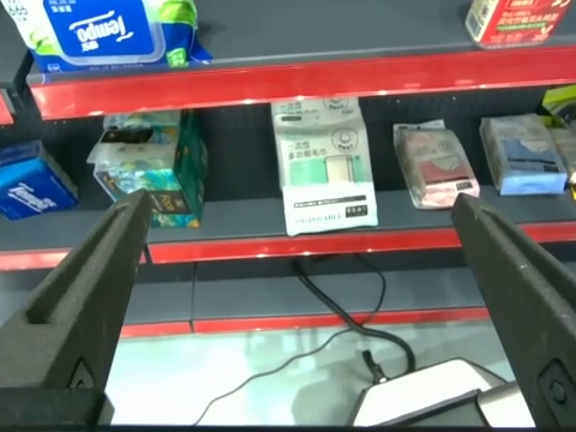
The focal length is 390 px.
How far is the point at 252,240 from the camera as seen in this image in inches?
29.40

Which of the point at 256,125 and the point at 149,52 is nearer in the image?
the point at 149,52

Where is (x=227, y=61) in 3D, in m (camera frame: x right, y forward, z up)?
(-0.065, 0.425, 0.166)

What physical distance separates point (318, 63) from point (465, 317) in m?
0.898

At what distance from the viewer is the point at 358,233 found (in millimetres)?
742

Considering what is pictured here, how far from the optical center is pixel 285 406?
1.035 metres

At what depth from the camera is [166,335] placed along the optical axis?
1.113 meters

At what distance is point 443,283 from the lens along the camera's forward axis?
3.524ft

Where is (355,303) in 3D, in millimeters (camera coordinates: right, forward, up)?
(181, 1054, -232)

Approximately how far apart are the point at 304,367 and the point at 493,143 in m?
0.719

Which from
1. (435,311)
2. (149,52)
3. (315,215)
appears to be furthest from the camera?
(435,311)

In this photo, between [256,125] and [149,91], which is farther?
[256,125]

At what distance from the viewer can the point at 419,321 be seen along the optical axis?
1065 millimetres

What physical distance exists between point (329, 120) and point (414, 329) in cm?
67.0

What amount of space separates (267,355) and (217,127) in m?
0.623

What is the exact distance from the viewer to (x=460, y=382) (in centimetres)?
88.6

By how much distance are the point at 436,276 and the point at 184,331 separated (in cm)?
69.6

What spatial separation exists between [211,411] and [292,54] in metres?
0.946

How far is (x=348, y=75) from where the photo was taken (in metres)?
0.427

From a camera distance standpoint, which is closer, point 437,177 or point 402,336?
point 437,177

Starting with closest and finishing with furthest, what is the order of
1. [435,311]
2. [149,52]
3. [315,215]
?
1. [149,52]
2. [315,215]
3. [435,311]

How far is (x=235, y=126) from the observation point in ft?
2.966

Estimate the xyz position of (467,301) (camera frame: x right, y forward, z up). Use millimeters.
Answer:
(475, 1055, -227)
